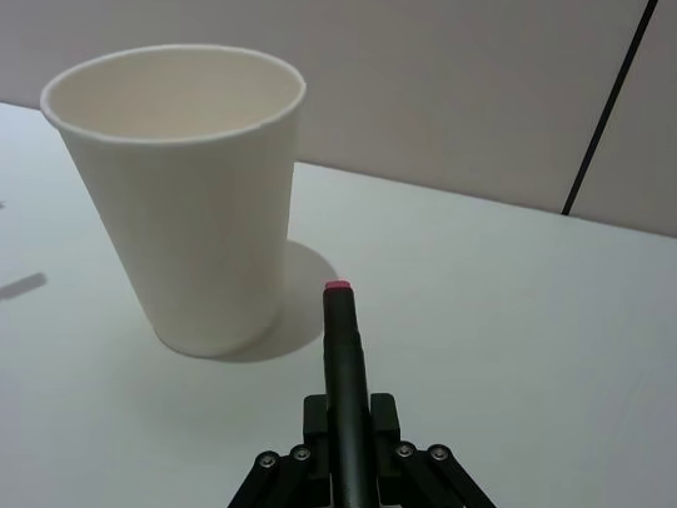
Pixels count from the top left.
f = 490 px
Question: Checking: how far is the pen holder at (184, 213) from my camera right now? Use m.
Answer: about 0.178 m

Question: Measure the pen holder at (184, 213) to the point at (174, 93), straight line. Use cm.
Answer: about 7.5 cm

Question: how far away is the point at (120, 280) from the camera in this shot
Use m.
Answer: about 0.291 m

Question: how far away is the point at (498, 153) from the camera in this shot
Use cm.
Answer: about 33.1 cm

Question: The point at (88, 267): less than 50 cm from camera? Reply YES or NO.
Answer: YES

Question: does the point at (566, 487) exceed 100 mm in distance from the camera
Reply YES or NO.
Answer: YES

